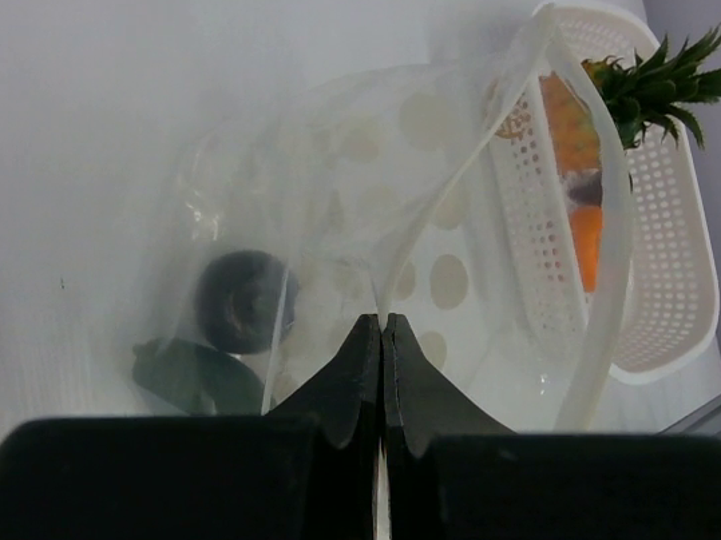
3D distance between the spot at pixel [220, 43] and the spot at pixel [311, 218]:
14.1 cm.
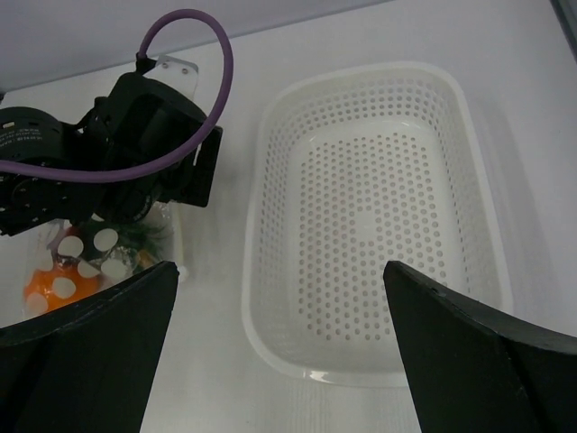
3D distance between the spot at pixel [360, 163] and the spot at pixel [288, 236]:
13.8 cm.
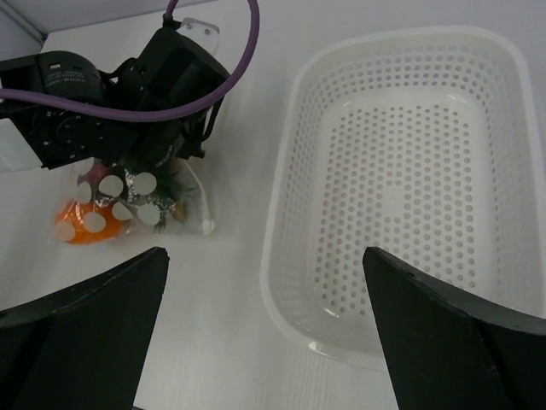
3D distance between the spot at pixel [368, 121] and the spot at pixel [397, 124]:
3.6 cm.
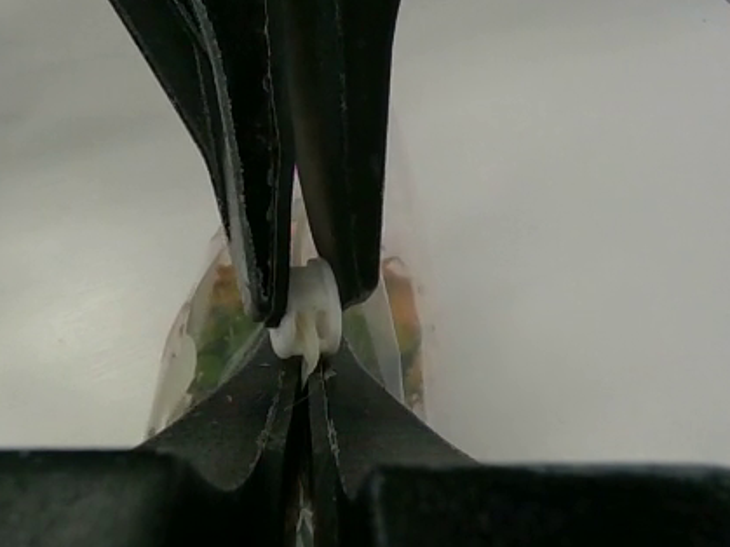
3D distance between the spot at pixel [314, 312] and the spot at pixel [375, 411]:
2.3 cm.
